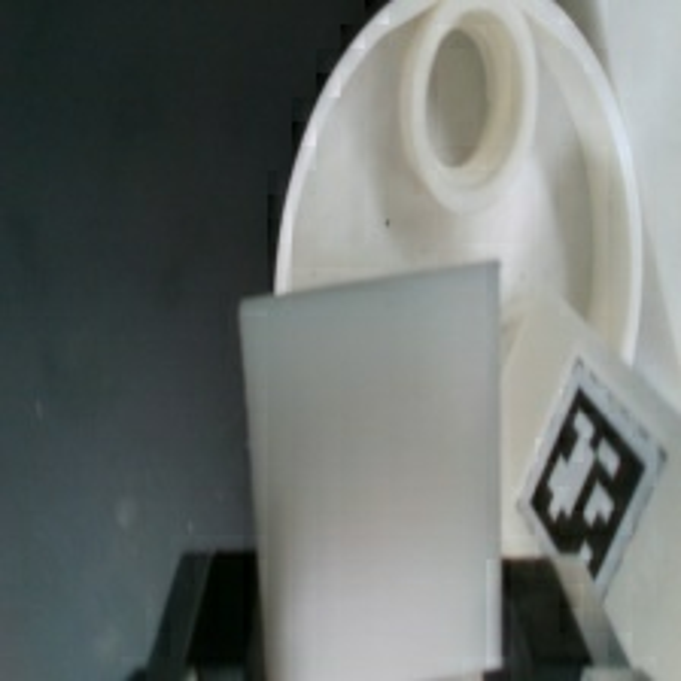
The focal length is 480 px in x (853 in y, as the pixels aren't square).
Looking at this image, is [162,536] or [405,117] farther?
[162,536]

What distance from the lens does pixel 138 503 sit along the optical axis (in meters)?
0.17

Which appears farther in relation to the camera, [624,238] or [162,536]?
[162,536]

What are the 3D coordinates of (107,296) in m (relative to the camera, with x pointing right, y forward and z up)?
(-0.076, 0.155, 0.007)

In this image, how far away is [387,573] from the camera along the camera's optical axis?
0.08 m

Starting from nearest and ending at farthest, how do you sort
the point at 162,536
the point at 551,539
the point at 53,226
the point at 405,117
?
the point at 551,539 < the point at 405,117 < the point at 53,226 < the point at 162,536

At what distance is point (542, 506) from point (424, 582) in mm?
50

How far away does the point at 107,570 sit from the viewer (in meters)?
0.17

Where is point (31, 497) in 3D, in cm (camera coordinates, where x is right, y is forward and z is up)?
(-10.8, 16.5, -3.1)

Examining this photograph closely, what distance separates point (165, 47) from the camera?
0.14 m

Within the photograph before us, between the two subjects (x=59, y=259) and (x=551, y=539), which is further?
(x=59, y=259)

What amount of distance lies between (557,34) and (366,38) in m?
0.05

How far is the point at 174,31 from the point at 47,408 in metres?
0.08

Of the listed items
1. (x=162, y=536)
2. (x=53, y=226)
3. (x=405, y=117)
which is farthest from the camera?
(x=162, y=536)

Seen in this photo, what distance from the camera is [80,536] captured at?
169mm

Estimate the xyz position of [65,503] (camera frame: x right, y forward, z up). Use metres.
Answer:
(-0.096, 0.166, -0.033)

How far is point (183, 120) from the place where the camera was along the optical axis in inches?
5.81

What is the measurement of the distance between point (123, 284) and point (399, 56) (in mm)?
95

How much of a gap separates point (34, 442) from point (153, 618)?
0.174 ft

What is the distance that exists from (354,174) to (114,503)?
0.10 meters

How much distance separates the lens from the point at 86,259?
0.15 metres

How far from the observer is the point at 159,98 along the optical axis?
0.15m

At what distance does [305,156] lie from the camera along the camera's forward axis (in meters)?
0.12
